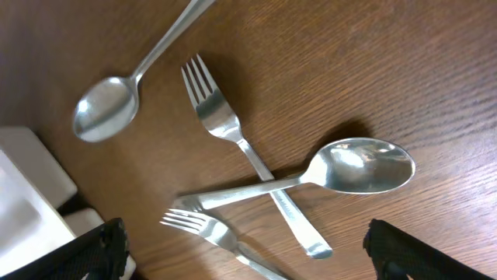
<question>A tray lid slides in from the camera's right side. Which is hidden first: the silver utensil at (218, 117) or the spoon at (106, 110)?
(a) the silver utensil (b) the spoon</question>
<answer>a</answer>
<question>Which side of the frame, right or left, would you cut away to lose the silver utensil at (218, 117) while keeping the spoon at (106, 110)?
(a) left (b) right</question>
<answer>b</answer>
